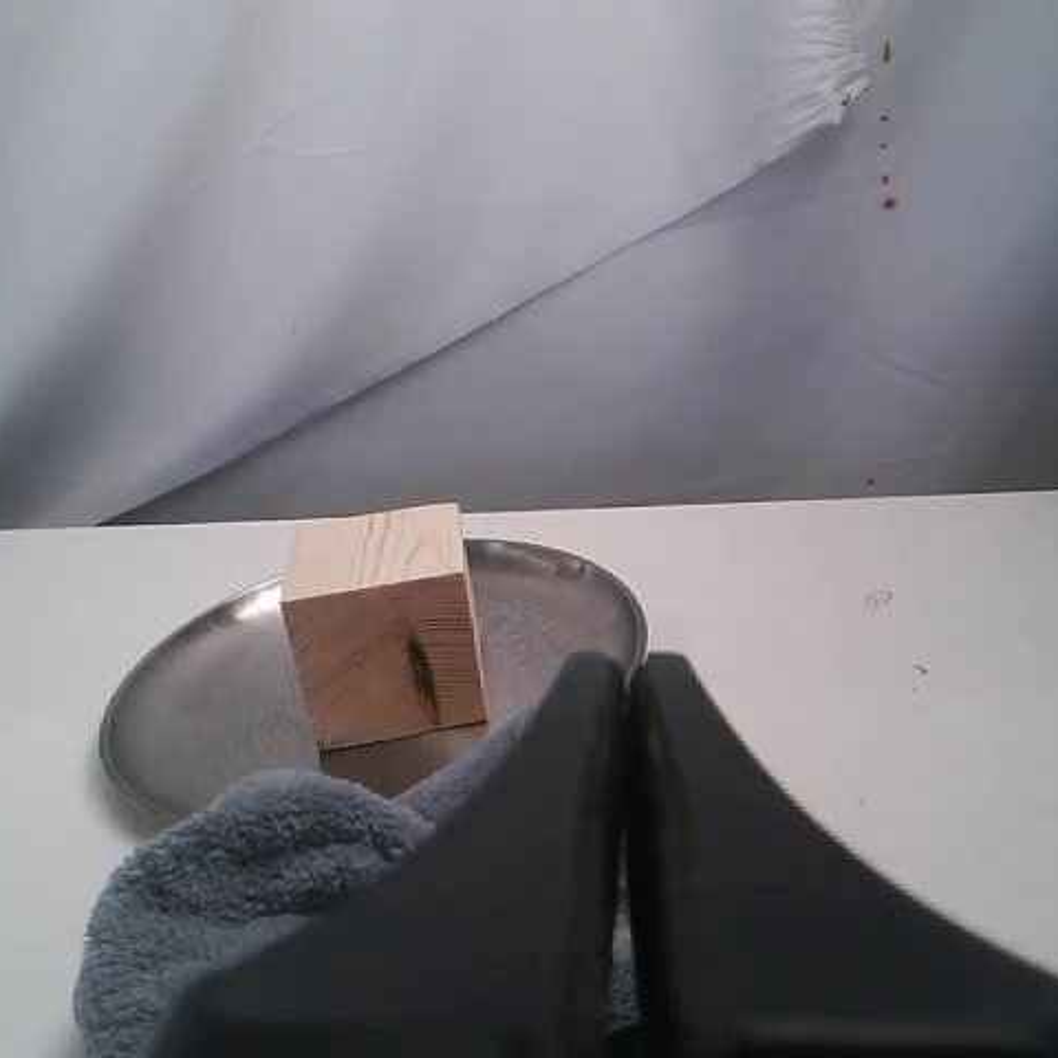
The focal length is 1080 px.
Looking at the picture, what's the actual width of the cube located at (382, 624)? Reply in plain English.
For the cube located at (382, 624), the width is 3.1 inches.
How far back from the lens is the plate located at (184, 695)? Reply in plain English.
From the viewpoint of this photo, the plate located at (184, 695) is 21.8 inches away.
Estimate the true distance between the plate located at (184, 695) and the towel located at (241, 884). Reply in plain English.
A straight line from the plate located at (184, 695) to the towel located at (241, 884) would be 11.8 inches long.
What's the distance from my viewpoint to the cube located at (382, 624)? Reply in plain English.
From the viewpoint of this photo, the cube located at (382, 624) is 19.1 inches away.
